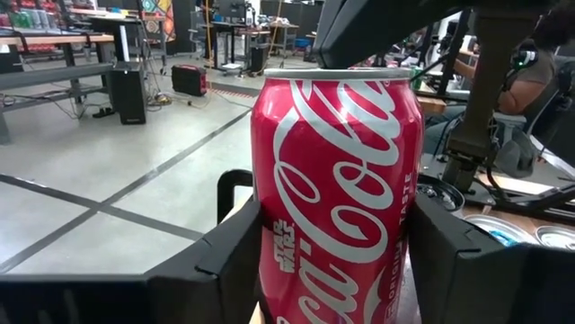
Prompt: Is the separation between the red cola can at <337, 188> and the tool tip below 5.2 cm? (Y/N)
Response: Y.

